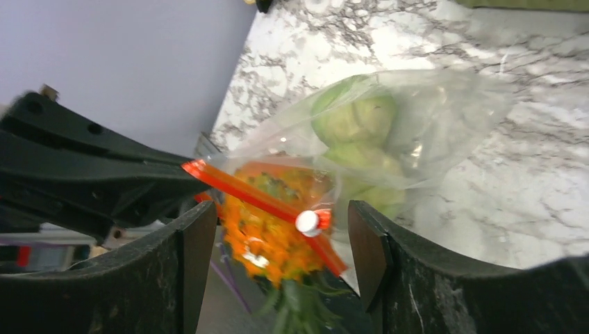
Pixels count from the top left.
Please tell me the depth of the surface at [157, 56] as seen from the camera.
roughly 62.9 centimetres
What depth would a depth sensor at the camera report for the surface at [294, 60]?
roughly 54.0 centimetres
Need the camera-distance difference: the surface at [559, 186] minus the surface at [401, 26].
roughly -13.7 centimetres
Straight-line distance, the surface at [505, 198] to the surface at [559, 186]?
roughly 4.0 centimetres
